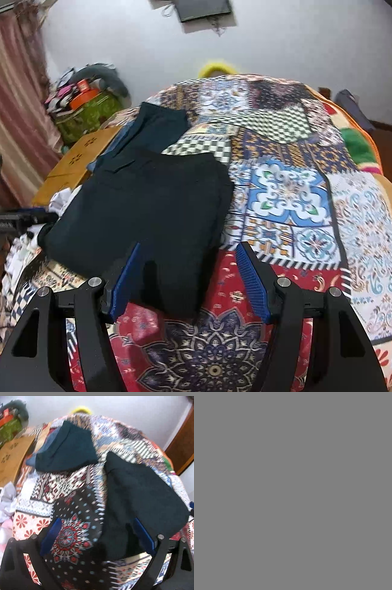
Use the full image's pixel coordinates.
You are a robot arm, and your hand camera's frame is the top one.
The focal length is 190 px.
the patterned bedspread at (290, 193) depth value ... 0.273 metres
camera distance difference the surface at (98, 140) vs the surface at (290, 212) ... 0.544 metres
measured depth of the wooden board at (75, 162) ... 0.704 metres
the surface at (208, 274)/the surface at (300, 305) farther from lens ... the surface at (208, 274)
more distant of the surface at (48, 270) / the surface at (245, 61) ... the surface at (245, 61)
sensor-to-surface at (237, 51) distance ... 1.110 metres
